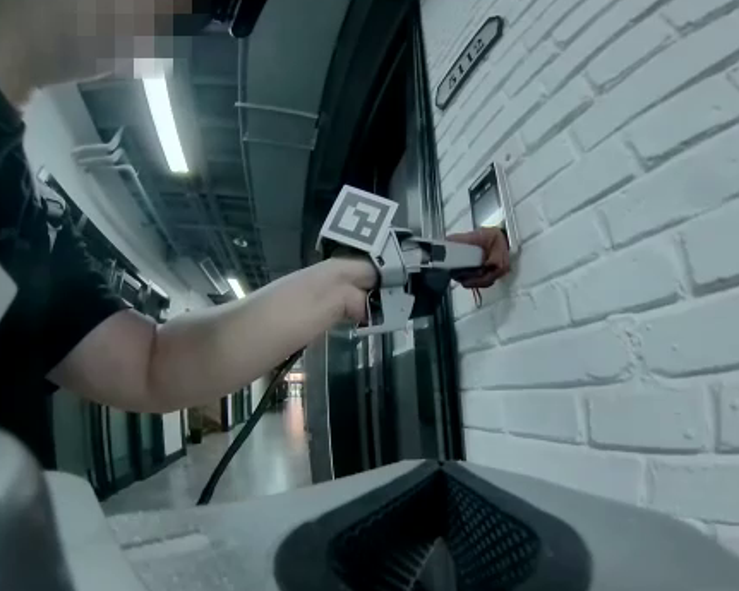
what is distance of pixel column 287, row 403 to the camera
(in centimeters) Close to 363.2 cm.
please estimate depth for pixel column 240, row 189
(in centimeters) Close to 302.9 cm.
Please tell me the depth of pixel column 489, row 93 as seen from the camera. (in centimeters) Roughly 40.0 cm.
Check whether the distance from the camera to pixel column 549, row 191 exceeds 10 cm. yes
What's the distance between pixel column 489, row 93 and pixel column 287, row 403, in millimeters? The distance is about 4023 mm.
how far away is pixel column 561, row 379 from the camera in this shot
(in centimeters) Roughly 21.9 cm.
